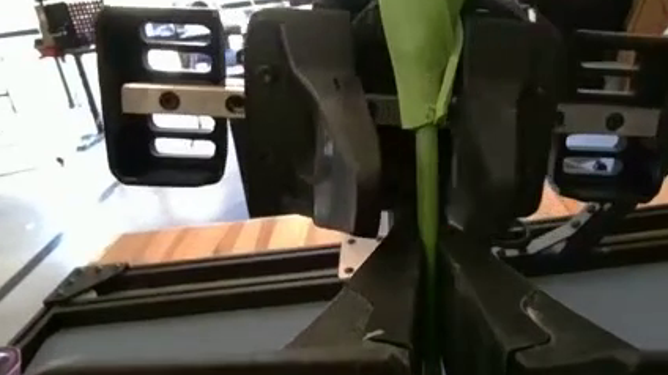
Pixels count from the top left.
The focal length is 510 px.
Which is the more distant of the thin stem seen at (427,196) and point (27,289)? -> Point (27,289).
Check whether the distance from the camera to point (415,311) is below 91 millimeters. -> Yes.
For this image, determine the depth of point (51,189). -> 348.8 centimeters.
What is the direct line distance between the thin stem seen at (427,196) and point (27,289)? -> 265.8 centimeters.
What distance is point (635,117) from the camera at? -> 16.0 centimeters.
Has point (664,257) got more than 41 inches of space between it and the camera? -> No.
